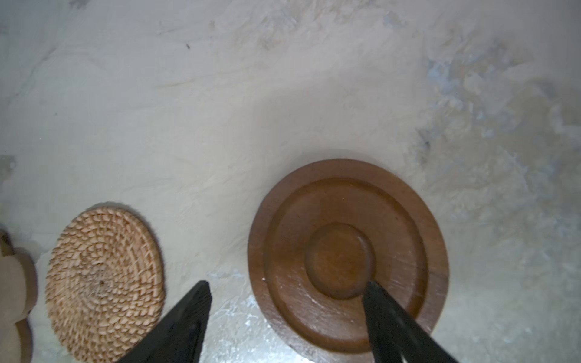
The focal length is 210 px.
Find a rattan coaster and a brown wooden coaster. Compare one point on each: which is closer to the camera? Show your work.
Rattan coaster: at (106, 274), depth ≈ 15.4 cm
Brown wooden coaster: at (346, 228), depth ≈ 12.3 cm
Depths: 12.3 < 15.4
Closer to the camera: brown wooden coaster
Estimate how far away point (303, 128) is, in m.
0.137
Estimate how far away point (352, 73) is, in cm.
13.4
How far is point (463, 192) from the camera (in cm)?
11.7
